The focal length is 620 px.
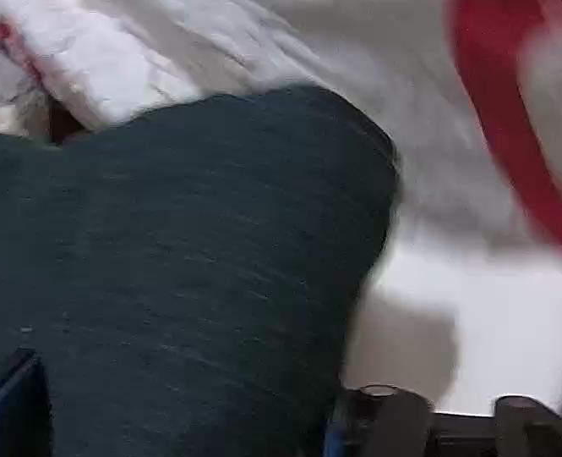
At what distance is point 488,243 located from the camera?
390 mm

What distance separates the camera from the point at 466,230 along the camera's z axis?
399 millimetres

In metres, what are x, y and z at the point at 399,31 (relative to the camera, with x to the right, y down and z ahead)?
(0.069, -0.108, 0.339)

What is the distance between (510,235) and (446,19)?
142mm

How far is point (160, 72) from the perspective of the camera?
0.497 metres

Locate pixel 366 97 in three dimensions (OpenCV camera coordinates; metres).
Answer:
(0.056, -0.082, 0.396)

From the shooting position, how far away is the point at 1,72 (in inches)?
21.21

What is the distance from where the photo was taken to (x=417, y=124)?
38.0 cm

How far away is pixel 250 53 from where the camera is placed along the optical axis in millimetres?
440

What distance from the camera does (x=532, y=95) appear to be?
302mm

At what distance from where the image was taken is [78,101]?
530 millimetres

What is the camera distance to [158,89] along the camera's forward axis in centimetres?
48.9

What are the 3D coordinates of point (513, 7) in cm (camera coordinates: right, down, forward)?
(11.5, -10.3, 27.6)
